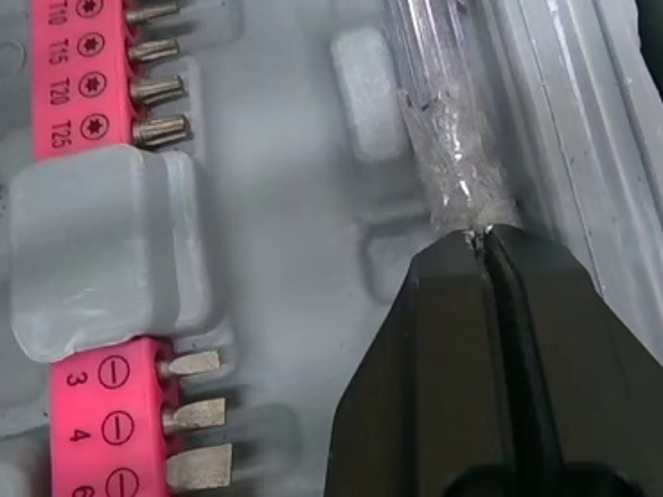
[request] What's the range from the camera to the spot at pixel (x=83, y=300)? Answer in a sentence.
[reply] Seen from the camera, the spot at pixel (x=83, y=300) lies at a depth of 109 millimeters.
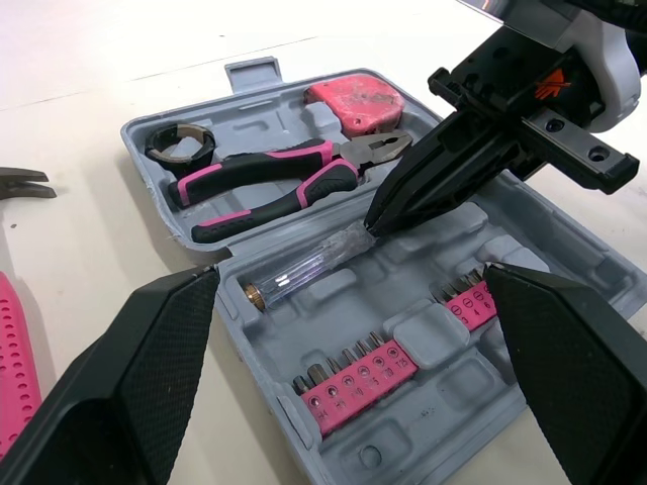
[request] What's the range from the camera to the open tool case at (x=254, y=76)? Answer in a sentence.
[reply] Seen from the camera, the open tool case at (x=254, y=76) lies at a depth of 279 millimeters.
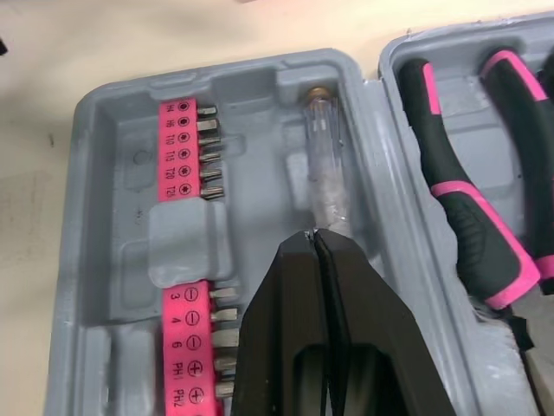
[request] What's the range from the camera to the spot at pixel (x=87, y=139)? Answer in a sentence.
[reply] Seen from the camera, the spot at pixel (x=87, y=139) lies at a depth of 134 millimeters.
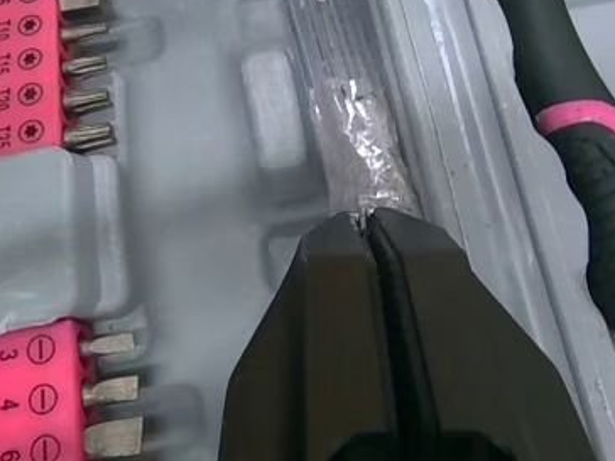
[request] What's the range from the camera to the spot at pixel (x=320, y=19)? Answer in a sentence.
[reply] Seen from the camera, the spot at pixel (x=320, y=19) lies at a depth of 124 millimeters.
